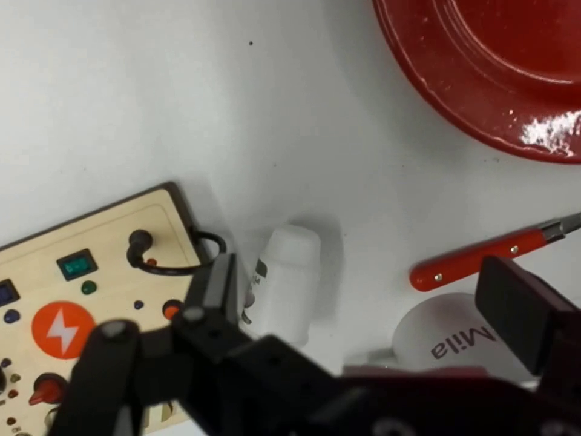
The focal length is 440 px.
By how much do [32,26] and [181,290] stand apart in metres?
0.179

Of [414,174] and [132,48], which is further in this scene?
[414,174]

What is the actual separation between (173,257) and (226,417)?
17.8cm

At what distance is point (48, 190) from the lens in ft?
0.916

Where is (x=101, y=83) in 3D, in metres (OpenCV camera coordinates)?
(-0.114, -0.082, 0.265)

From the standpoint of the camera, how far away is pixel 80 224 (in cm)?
25.9

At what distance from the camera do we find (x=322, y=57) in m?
0.268

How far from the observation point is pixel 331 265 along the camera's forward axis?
0.302 metres

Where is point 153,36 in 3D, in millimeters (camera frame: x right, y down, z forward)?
(-81, -108, 260)

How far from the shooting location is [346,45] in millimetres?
267

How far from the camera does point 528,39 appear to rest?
263mm

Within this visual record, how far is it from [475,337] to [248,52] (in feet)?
0.709

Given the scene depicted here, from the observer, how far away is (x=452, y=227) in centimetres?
29.9

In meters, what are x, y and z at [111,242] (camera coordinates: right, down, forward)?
(-0.107, 0.015, 0.262)

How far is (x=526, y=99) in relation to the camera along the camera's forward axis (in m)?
0.263

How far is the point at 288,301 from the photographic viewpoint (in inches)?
10.52

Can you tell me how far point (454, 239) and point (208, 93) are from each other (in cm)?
18.6

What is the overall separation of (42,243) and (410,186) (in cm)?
23.1

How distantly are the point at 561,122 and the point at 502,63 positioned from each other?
0.048m
